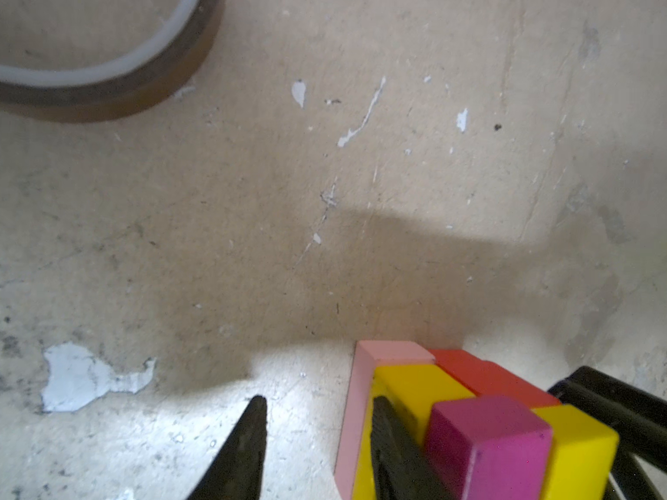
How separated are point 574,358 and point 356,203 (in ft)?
0.559

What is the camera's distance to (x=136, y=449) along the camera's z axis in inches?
3.82

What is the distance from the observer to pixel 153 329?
3.69 inches

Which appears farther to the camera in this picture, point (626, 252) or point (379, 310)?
point (626, 252)

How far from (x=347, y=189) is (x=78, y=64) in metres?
0.087

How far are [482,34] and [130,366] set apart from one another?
0.179 meters

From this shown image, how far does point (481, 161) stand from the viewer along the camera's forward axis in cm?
13.5

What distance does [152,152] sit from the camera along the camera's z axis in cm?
8.7

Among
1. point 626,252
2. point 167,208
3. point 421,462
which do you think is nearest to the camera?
point 421,462

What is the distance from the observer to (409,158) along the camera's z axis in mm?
121

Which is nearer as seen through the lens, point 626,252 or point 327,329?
point 327,329

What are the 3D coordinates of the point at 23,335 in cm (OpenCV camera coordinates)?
(-9.0, 2.3, 8.1)

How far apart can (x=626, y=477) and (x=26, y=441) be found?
0.732 ft

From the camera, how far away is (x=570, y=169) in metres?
0.158

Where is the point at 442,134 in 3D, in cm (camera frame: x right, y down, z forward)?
(4.6, -4.5, 12.5)

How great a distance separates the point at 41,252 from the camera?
0.080m

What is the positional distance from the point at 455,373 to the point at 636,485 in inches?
3.63

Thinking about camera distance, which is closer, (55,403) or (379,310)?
(55,403)

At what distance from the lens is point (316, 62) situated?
10.2 centimetres

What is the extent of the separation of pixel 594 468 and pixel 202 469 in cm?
12.6

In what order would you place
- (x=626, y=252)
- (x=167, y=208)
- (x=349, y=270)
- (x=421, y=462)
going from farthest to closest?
(x=626, y=252) → (x=349, y=270) → (x=167, y=208) → (x=421, y=462)

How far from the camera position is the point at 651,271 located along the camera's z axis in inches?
7.90

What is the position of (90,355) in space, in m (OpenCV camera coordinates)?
(-0.076, 0.031, 0.088)
